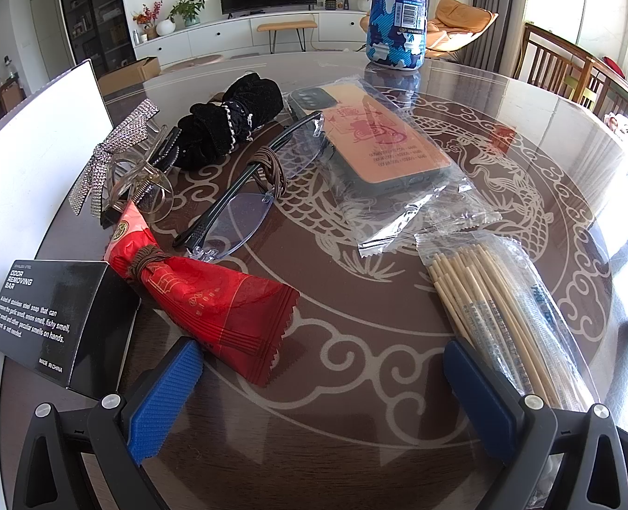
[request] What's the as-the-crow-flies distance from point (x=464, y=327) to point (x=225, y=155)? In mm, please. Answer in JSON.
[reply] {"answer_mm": 196}
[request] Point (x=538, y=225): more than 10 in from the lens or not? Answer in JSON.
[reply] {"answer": false}
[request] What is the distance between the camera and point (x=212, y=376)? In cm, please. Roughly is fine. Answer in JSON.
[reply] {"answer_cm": 11}
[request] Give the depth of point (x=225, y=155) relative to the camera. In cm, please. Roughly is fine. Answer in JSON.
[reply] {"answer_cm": 20}
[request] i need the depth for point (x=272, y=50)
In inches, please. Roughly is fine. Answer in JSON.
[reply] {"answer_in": 81}
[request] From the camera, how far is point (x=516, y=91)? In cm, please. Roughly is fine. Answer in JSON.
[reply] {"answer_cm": 35}
